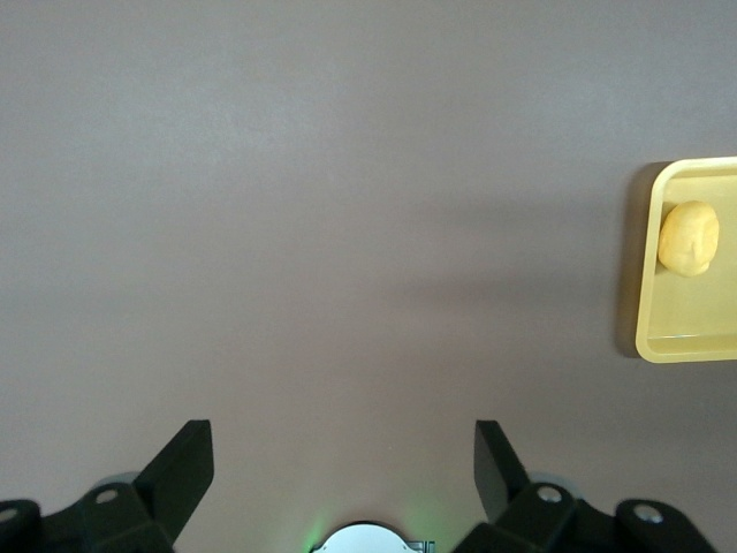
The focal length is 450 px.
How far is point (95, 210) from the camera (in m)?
0.561
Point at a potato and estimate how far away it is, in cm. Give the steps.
Pixel: (688, 239)
Endpoints: (683, 275), (694, 201)
Span in pixels = √((694 - 683)² + (275 - 201)²) = 75 px
Actual span ≈ 8.7 cm
Depth = focal length · actual span / span in pixels = 450 · 8.7 / 75 = 52.2 cm
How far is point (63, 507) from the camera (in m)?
0.674
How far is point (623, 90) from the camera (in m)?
0.518
